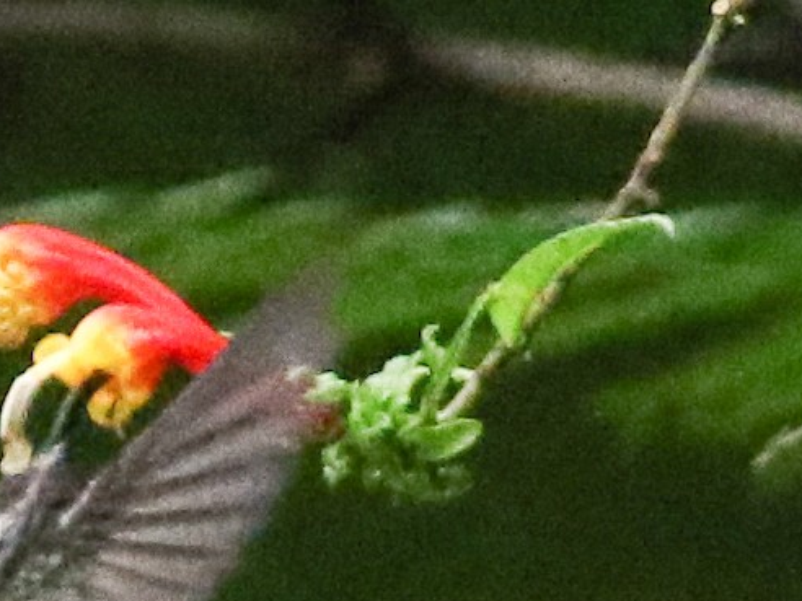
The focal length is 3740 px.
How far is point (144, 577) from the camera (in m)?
0.566
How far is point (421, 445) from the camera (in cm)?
49.3
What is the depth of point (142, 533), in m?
0.561
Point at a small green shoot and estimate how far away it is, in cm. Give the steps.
Position in the image: (439, 380)
Endpoints: (330, 486), (662, 215)
Size in the image = √((662 - 330)² + (486 - 215)²) = 429 px
Real size ≈ 5.7 cm
Distance from the camera = focal length · real size / size in the image = 3740 · 5.7 / 429 = 49.7 cm
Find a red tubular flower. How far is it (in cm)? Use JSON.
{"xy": [96, 342], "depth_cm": 56.3}
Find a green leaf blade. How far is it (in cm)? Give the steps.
Position in the image: (555, 266)
Endpoints: (486, 315), (665, 215)
Size in the image = √((665 - 486)² + (315 - 215)²) = 205 px
Real size ≈ 2.6 cm
Distance from the camera = focal length · real size / size in the image = 3740 · 2.6 / 205 = 47.4 cm
